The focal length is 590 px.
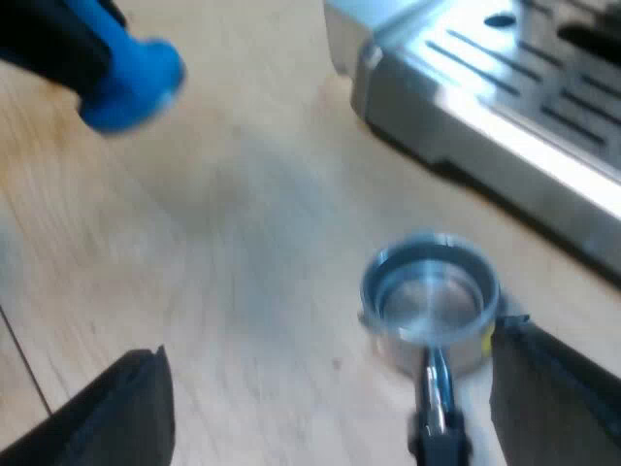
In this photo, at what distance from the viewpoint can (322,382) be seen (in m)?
0.28

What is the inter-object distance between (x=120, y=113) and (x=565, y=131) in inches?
7.80

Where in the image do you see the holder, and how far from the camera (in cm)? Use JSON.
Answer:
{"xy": [433, 300], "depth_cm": 27.5}

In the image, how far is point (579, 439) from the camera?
0.08 metres

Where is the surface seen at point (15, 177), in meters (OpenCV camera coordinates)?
(-0.204, -0.045, 0.401)

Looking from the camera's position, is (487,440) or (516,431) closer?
(516,431)

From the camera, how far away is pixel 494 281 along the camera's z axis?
0.25 m

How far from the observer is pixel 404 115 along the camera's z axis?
331 mm

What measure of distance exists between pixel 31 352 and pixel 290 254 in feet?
0.48

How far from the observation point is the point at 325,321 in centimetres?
30.0

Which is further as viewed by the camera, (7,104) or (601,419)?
(7,104)

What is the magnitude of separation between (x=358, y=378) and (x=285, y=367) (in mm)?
36

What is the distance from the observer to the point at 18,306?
13.15 inches

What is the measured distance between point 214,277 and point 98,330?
6.6 cm

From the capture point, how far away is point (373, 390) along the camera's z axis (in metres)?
0.28

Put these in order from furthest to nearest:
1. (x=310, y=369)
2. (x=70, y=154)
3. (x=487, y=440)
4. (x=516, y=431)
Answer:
(x=70, y=154) > (x=310, y=369) > (x=487, y=440) > (x=516, y=431)

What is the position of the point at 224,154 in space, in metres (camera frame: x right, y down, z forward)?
(-0.061, -0.058, 0.385)

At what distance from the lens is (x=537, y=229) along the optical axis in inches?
12.37
